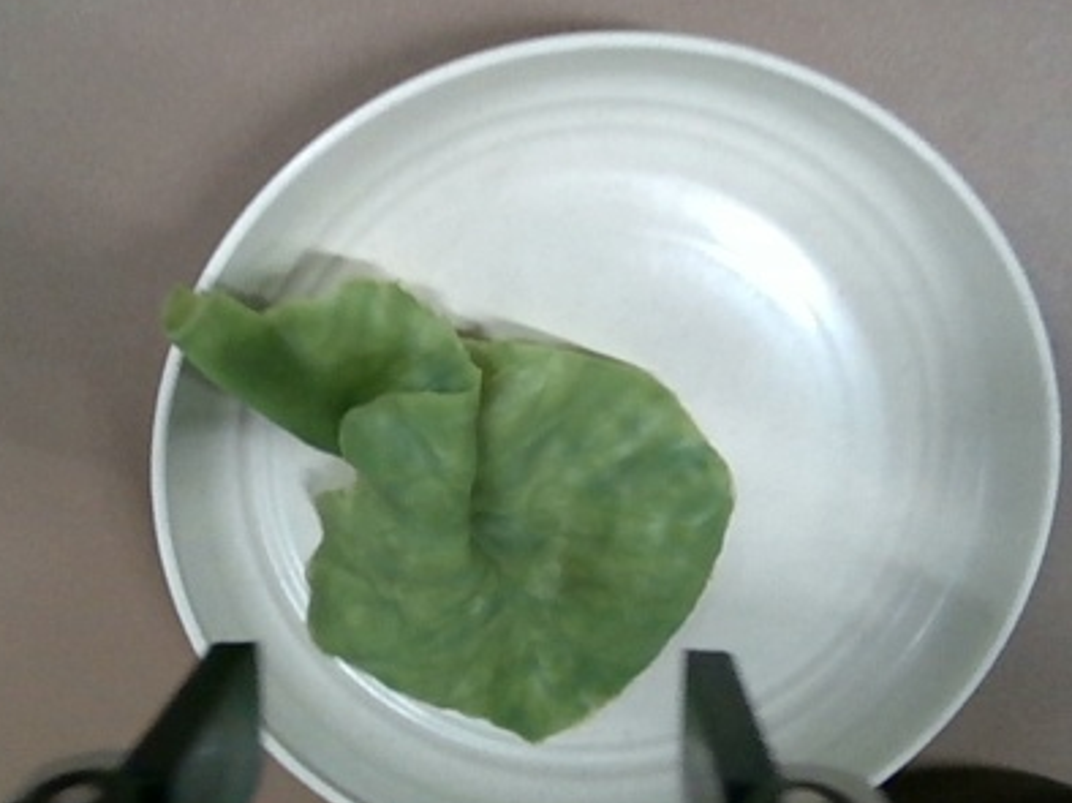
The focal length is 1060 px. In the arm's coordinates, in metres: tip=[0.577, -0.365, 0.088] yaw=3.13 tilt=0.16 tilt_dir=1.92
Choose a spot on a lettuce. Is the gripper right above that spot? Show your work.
Lettuce: at (518, 548)
Spot straight below the gripper: (471, 526)
Gap right in the picture ≈ 0.010 m
Gap up in the picture ≈ -0.007 m
Picture right, in the arm's axes = (cos(yaw), sin(yaw)) = (cos(3.13), sin(3.13)) = (-1.000, 0.012)
Picture up, in the arm's axes = (-sin(yaw), cos(yaw)) = (-0.012, -1.000)
Move = gap right × picture right + gap up × picture up = 0.010 × (-1.000, 0.012) + (-0.007) × (-0.012, -1.000) = (-0.010, 0.007) m
New position = tip + move = (0.577, -0.365) + (-0.010, 0.007) = (0.567, -0.358) m
Length of the move = √((-0.010)² + 0.007²) = 0.012 m
Lined up (within 0.02 m)? 0.012 < 0.02, so yes
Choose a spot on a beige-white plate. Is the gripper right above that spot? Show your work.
Beige-white plate: at (681, 205)
Spot straight below the gripper: (471, 526)
Gap right in the picture ≈ 0.049 m
Gap up in the picture ≈ 0.070 m
Picture right, in the arm's axes = (cos(yaw), sin(yaw)) = (cos(3.13), sin(3.13)) = (-1.000, 0.012)
Picture up, in the arm's axes = (-sin(yaw), cos(yaw)) = (-0.012, -1.000)
Move = gap right × picture right + gap up × picture up = 0.049 × (-1.000, 0.012) + 0.070 × (-0.012, -1.000) = (-0.050, -0.069) m
New position = tip + move = (0.577, -0.365) + (-0.050, -0.069) = (0.527, -0.434) m
Length of the move = √((-0.050)² + (-0.069)²) = 0.085 m
Lined up (within 0.02 m)? 0.085 ≥ 0.02, so no
